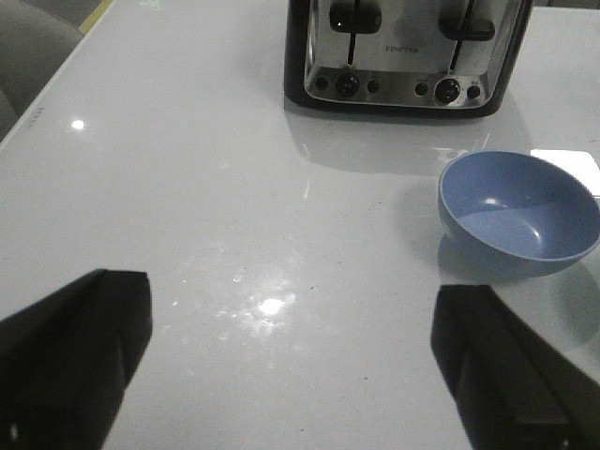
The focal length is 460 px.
camera-to-pixel (115, 52) distance = 68 centimetres
camera-to-pixel (352, 192) distance = 48 centimetres
camera-to-pixel (219, 170) distance = 50 centimetres
camera-to-pixel (190, 202) distance = 47 centimetres
camera-to-pixel (406, 17) distance = 49 centimetres
